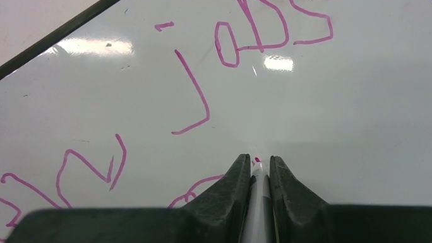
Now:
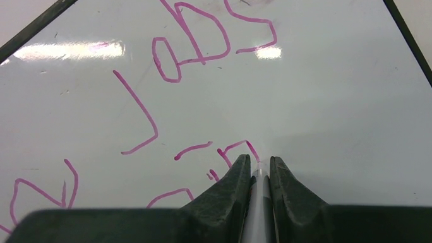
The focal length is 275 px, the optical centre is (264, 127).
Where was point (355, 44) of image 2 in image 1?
[405, 46]
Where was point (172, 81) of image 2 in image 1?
[230, 66]
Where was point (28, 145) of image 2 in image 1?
[83, 116]
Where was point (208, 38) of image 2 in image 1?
[268, 27]
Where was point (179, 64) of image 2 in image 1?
[238, 49]
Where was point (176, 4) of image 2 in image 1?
out of view
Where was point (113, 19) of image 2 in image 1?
[181, 0]
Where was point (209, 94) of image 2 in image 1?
[263, 82]
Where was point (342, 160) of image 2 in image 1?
[382, 158]
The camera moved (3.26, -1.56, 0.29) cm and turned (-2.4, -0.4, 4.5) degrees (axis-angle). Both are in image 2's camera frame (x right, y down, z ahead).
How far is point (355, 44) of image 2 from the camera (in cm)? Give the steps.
Match in image 1: (405, 46)
Lens distortion: small
Corrected for the turn = (405, 46) rotated by (2.4, 0.4, -4.5) degrees = (402, 22)
Disparity in x = 402 − 355 = 47 px
Pixels from centre = 402 − 264 = 138 px
Depth = (focal length × move right − pixels from centre × move ahead) ÷ disparity = (275 × 3.26 − 138 × 0.29) ÷ 47 = (896.5 − 40.02) ÷ 47 = 856.48 ÷ 47 = 18.2 cm
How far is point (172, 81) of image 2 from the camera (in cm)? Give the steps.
Match in image 1: (230, 66)
Lens distortion: small
Corrected for the turn = (230, 66) rotated by (2.4, 0.4, -4.5) degrees = (226, 57)
Disparity in x = 226 − 172 = 54 px
Pixels from centre = 226 − 264 = -38 px
Depth = (focal length × move right − pixels from centre × move ahead) ÷ disparity = (275 × 3.26 − (-38) × 0.29) ÷ 54 = (896.5 − (-11.02)) ÷ 54 = 907.52 ÷ 54 = 16.8 cm
